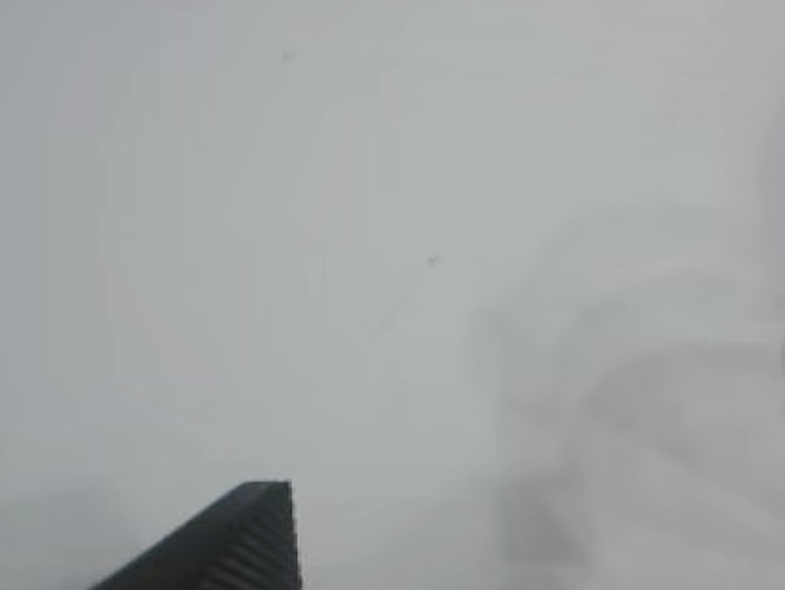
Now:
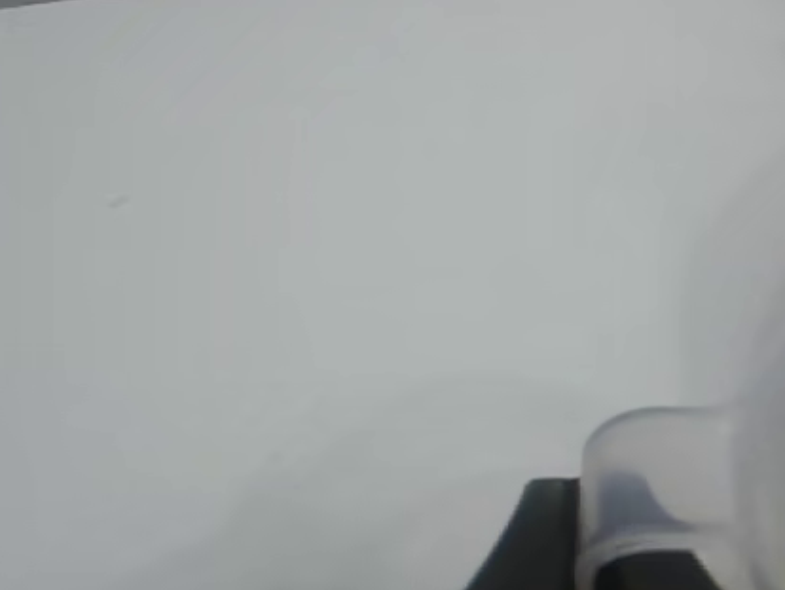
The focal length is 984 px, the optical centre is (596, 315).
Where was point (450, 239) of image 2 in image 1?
[555, 80]
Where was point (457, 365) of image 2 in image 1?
[562, 181]
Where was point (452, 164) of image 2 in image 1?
[557, 17]
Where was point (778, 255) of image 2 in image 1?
out of view
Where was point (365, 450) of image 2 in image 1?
[486, 242]
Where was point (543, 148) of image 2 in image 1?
[638, 7]
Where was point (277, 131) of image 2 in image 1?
out of view
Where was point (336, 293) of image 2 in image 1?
[459, 119]
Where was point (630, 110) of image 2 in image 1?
out of view
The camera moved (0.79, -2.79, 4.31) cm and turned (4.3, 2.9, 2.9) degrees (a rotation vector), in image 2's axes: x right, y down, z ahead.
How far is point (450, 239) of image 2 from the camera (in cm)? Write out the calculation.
Same point in image 1: (555, 80)
Lens distortion: small
Without the rotation = (555, 80) rotated by (-4.3, -2.9, -2.9) degrees = (496, 160)
Shift in y = 160 - 239 = -79 px
Pixels from centre = 160 - 315 = -155 px
Depth = (focal length * move down - pixels from centre * move ahead) / shift = (984 * (-2.79) - (-155) * 4.31) / (-79) = (-2745.36 - (-668.05)) / (-79) = -2077.31 / (-79) = 26.3 cm
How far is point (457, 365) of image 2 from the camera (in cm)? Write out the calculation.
Same point in image 1: (562, 181)
Lens distortion: small
Without the rotation = (562, 181) rotated by (-4.3, -2.9, -2.9) degrees = (508, 258)
Shift in y = 258 - 365 = -107 px
Pixels from centre = 258 - 315 = -57 px
Depth = (focal length * move down - pixels from centre * move ahead) / shift = (984 * (-2.79) - (-57) * 4.31) / (-107) = (-2745.36 - (-245.67)) / (-107) = -2499.69 / (-107) = 23.4 cm
